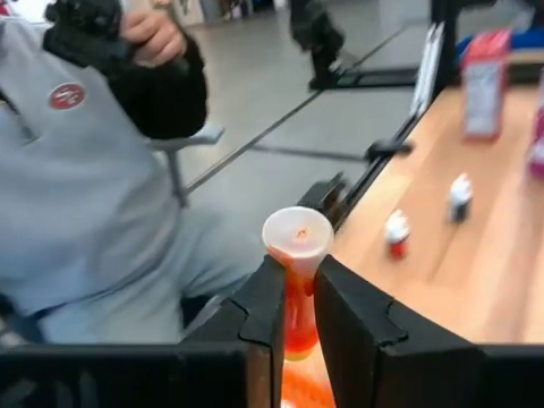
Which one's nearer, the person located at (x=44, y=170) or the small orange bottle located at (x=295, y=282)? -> The small orange bottle.
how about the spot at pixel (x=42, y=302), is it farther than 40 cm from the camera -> Yep.
